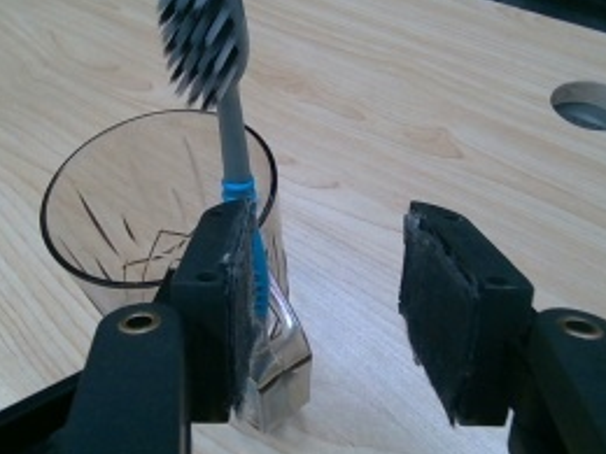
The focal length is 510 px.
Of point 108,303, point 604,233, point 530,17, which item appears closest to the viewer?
point 108,303

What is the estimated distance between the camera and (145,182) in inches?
8.05

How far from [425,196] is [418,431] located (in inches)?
5.12

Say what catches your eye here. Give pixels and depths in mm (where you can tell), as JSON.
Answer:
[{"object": "glass mug", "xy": [145, 220]}, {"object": "toothbrush", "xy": [220, 75], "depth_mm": 93}]

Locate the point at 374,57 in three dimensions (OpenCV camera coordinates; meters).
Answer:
(0.052, -0.125, 0.374)

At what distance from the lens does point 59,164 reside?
1.053 feet

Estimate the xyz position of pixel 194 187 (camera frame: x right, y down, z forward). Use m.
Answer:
(-0.047, -0.017, 0.218)

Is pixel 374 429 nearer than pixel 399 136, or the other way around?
pixel 374 429

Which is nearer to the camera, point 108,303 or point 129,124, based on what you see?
point 108,303

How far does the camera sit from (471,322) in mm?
75

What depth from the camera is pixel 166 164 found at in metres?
0.204

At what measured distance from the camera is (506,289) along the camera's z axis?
73 mm

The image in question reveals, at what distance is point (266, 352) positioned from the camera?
0.146 m

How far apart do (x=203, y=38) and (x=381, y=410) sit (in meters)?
0.176

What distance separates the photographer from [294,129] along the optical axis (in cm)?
32.9

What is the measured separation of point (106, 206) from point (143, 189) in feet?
0.058

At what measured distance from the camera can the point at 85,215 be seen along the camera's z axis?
0.183m

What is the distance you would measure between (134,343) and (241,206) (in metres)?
0.040
